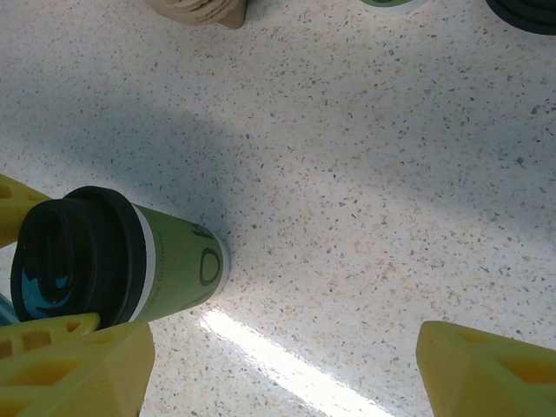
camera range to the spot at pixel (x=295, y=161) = 260 mm
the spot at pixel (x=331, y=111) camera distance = 253 mm
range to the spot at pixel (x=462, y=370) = 72 mm
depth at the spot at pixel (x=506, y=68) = 210 mm
